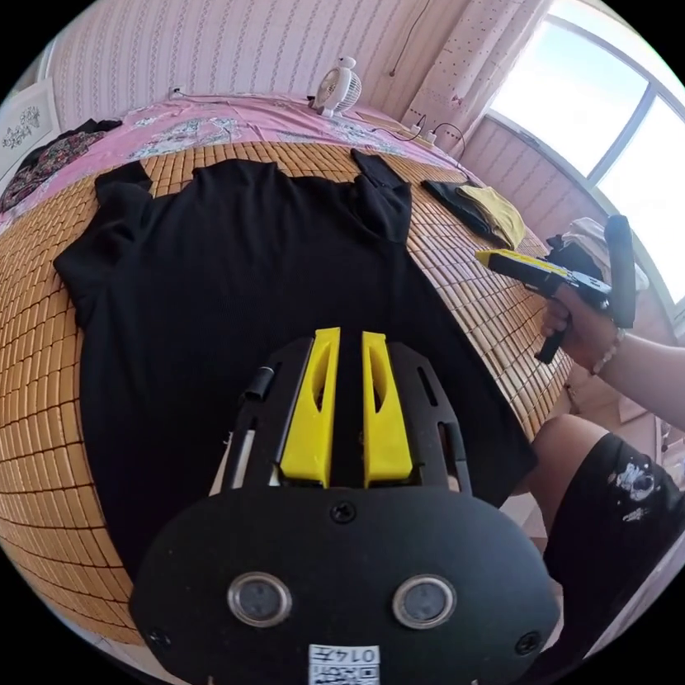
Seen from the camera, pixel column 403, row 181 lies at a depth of 608mm.
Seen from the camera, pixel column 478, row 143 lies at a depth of 1343mm.
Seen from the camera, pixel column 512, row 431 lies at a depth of 295mm.
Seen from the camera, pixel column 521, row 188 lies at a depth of 1258mm.
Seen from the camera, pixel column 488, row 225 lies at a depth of 579mm.
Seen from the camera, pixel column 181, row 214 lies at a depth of 311mm.
